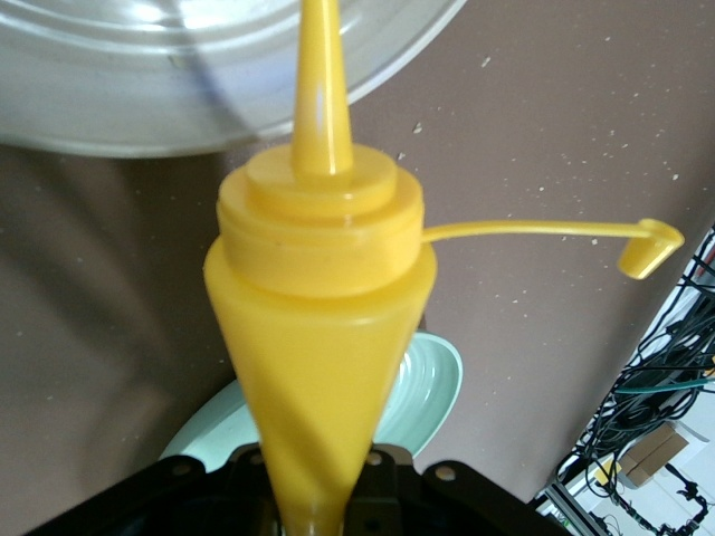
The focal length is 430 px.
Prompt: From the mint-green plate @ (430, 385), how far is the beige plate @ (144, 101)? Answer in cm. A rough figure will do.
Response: 25 cm

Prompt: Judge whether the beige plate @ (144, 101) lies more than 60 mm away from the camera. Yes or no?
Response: yes

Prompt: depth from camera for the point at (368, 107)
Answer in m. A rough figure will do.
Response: Somewhere near 0.16 m.

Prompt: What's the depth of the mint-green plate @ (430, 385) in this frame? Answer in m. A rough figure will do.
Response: Roughly 0.30 m from the viewpoint.

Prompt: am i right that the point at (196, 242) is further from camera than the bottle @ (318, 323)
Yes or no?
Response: yes

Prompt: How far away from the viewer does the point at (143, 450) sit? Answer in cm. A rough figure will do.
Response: Approximately 20 cm.

